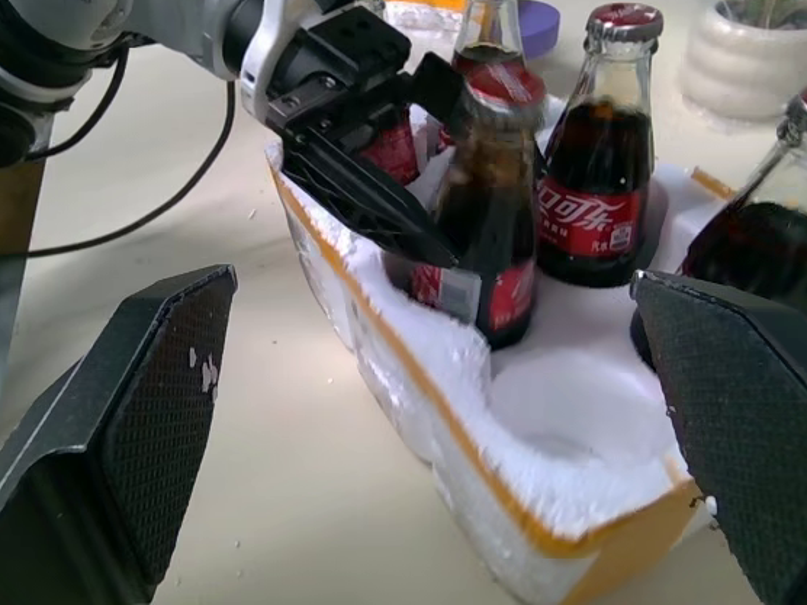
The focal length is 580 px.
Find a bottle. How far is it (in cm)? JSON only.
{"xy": [594, 184], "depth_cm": 25.0}
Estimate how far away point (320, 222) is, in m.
0.256
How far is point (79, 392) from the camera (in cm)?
6.4
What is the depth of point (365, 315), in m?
0.242
